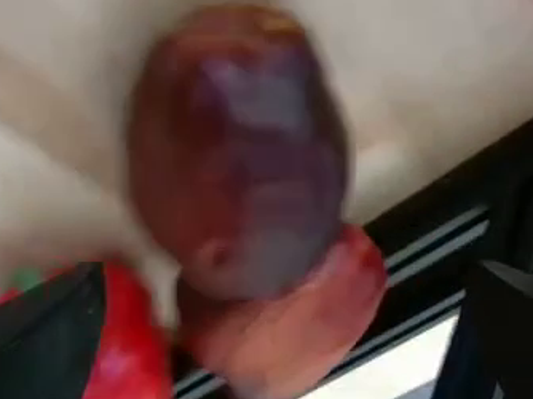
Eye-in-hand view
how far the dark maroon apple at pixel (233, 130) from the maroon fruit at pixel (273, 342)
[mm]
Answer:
81 mm
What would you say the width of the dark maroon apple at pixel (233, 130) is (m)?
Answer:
0.057 m
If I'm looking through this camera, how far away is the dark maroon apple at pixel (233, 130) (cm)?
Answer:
12.0 cm
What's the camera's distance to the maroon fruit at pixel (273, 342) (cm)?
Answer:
17.1 cm
